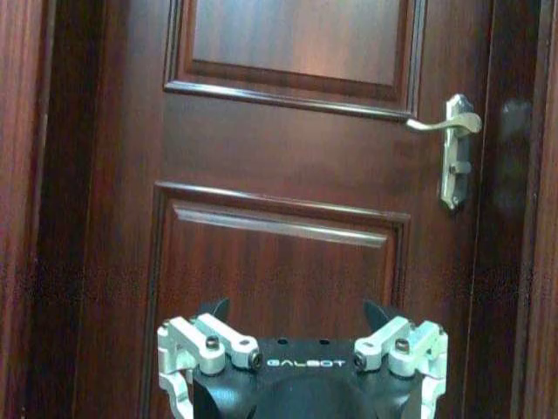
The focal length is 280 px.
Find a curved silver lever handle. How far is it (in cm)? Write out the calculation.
Location: (467, 122)
Edges: (406, 123), (481, 123)
Size in the image = 481 - 406 = 75 px
Actual size ≈ 11.9 cm
Distance = focal length · actual size / size in the image = 280 · 11.9 / 75 = 44.4 cm
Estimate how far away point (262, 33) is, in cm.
50.7
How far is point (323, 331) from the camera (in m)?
0.500
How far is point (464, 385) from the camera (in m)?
0.485
